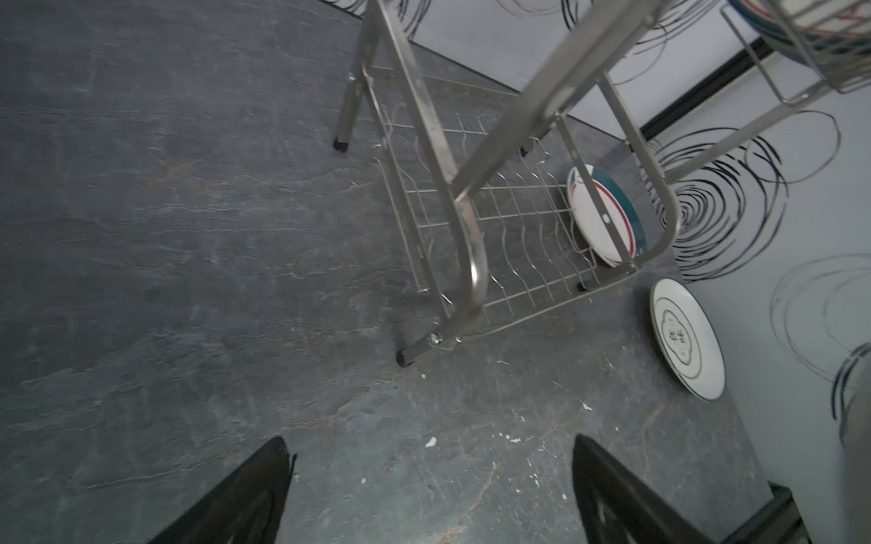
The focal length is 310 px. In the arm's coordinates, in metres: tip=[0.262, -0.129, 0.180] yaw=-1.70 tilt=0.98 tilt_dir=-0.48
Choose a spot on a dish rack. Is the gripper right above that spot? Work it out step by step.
Dish rack: at (503, 261)
Spot straight below the gripper: (324, 436)
Offset right in the image: about 0.200 m
Offset up in the image: about 0.189 m
Image right, in the arm's axes = (cos(yaw), sin(yaw)) = (cos(-1.70), sin(-1.70)) = (-0.129, -0.992)
Image up, in the arm's axes = (-sin(yaw), cos(yaw)) = (0.992, -0.129)
Move = offset right * image right + offset up * image up = 0.200 * (-0.129, -0.992) + 0.189 * (0.992, -0.129) = (0.162, -0.223) m
Goal = tip + move = (0.262, -0.129) + (0.162, -0.223) = (0.424, -0.352) m
Length of the move = sqrt(0.162^2 + (-0.223)^2) = 0.276 m
Lined up (within 0.02 m)? 0.276 >= 0.02, so no
